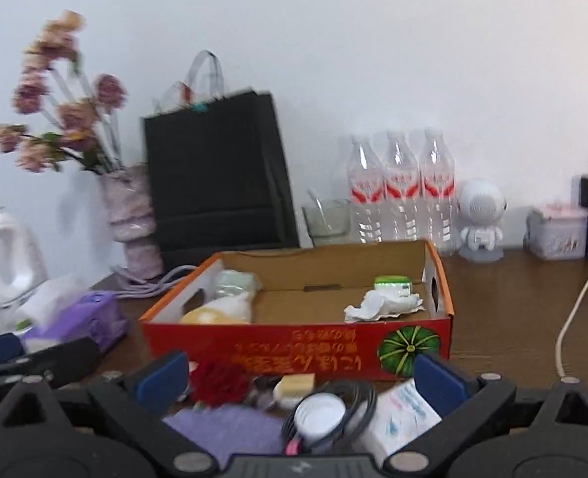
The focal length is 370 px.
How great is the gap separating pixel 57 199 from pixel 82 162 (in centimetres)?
35.0

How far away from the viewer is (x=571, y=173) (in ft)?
1.761

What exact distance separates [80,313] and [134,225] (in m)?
0.297

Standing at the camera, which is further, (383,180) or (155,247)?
(155,247)

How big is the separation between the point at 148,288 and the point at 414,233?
50.1 centimetres

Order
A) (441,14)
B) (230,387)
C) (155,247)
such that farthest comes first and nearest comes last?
1. (155,247)
2. (441,14)
3. (230,387)

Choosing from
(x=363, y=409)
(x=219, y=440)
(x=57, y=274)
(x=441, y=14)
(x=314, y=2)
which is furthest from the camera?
(x=57, y=274)

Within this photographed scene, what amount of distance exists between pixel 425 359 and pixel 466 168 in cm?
57.6

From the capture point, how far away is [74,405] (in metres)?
0.072

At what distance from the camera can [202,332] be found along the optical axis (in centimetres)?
35.9

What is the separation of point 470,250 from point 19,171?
1.280 meters

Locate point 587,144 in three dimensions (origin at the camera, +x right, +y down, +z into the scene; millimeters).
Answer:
(545, -191, 510)

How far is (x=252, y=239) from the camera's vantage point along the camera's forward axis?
637 mm

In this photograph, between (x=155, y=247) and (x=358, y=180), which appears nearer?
(x=358, y=180)

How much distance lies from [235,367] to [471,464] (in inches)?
12.72

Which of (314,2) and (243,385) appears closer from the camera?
(243,385)

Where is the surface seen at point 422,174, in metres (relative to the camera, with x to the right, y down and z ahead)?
(0.216, -0.112, 0.590)

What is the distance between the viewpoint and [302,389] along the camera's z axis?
1.029 feet

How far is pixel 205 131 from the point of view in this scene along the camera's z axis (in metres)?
0.611

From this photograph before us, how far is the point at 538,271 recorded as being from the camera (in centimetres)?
49.0

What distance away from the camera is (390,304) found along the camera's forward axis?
430 millimetres

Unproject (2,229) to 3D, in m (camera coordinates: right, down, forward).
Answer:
(-0.501, -0.027, 0.487)

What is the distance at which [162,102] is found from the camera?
673 millimetres
